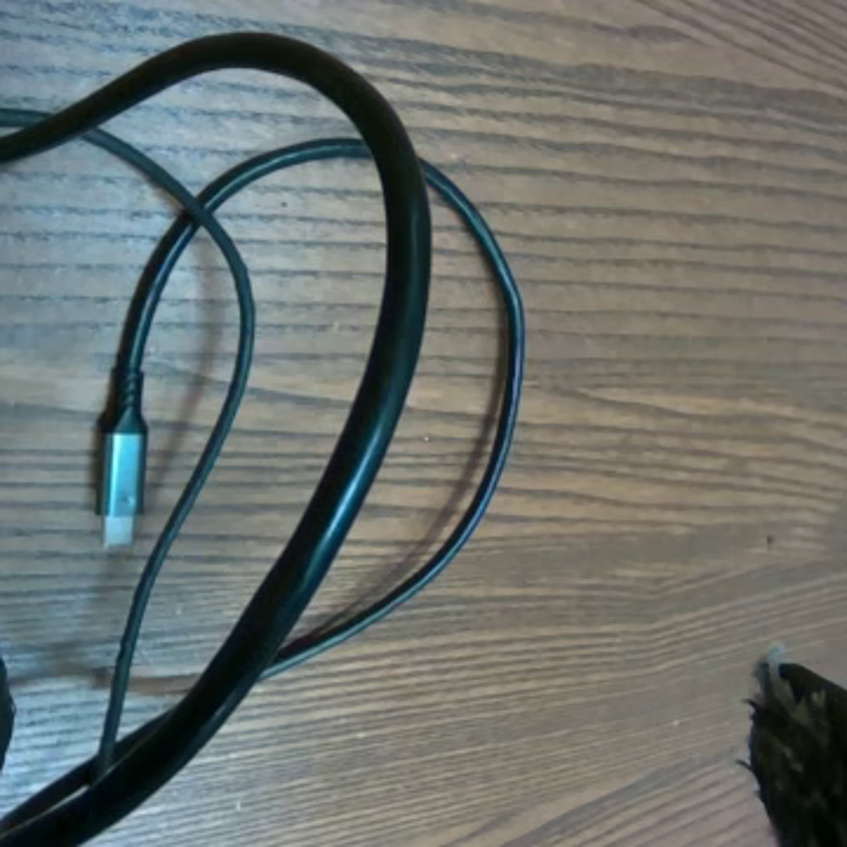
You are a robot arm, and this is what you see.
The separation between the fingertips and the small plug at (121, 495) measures 11.5 centimeters.
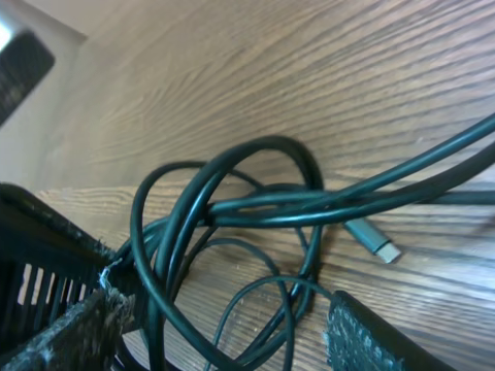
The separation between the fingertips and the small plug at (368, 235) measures 9.6 centimeters.
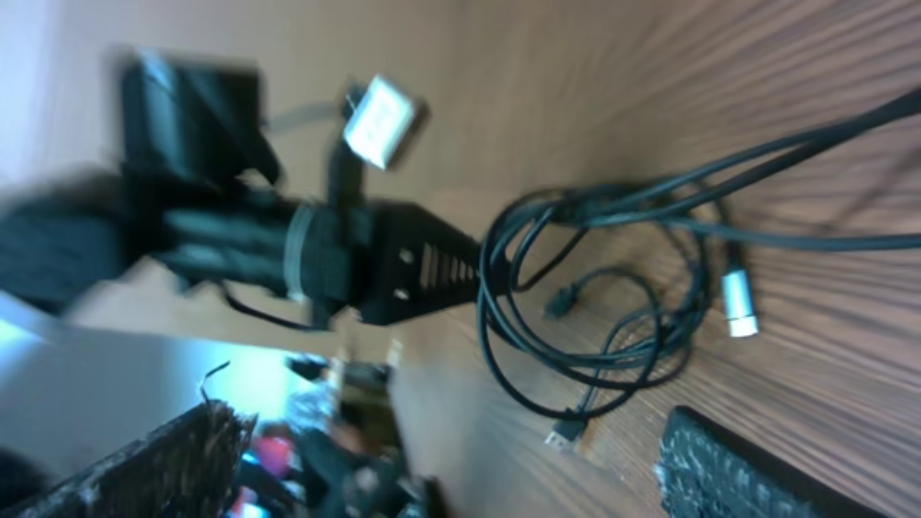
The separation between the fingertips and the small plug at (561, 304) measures 27.6 centimeters.
